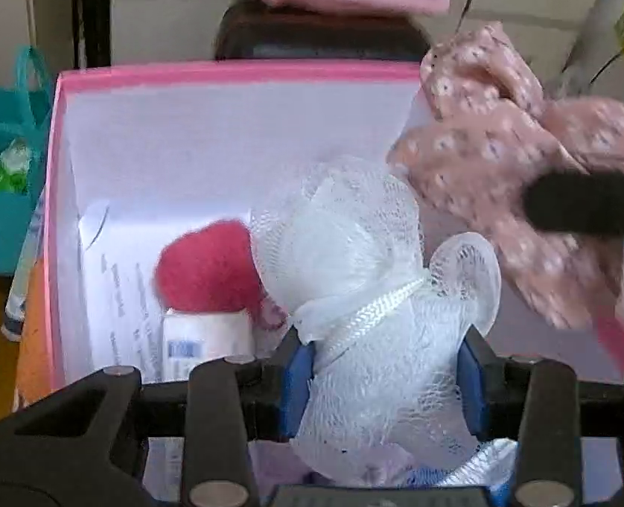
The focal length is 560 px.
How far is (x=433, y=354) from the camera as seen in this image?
0.133m

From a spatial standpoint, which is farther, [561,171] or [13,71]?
[13,71]

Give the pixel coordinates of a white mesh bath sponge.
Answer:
(365, 267)

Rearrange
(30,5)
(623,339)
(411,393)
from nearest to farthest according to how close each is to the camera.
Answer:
1. (411,393)
2. (623,339)
3. (30,5)

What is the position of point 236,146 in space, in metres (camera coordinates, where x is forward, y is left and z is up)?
(0.298, 0.042, 0.058)

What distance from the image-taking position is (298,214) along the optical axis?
14.5cm

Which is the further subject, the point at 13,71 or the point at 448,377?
the point at 13,71

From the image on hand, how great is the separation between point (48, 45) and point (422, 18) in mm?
780

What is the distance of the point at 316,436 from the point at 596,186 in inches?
3.76

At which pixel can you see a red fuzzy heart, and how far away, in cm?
(208, 267), 26.8 cm

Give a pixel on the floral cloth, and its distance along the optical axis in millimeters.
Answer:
[521, 148], 147 millimeters

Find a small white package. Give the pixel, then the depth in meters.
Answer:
(205, 338), 0.244 meters

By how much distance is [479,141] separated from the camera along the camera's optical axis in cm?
15.3

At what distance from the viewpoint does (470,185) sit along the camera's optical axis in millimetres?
157

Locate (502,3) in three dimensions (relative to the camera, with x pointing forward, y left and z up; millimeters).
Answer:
(1027, -393, 522)

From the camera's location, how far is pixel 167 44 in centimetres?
93.5

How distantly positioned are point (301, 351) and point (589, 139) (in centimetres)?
10.3

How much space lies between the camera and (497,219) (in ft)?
0.510

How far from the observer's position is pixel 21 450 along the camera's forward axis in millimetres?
68

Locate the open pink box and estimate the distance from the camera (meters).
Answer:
(53, 222), 0.186 meters

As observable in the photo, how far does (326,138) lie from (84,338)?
171 mm

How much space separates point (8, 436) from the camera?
0.231 ft
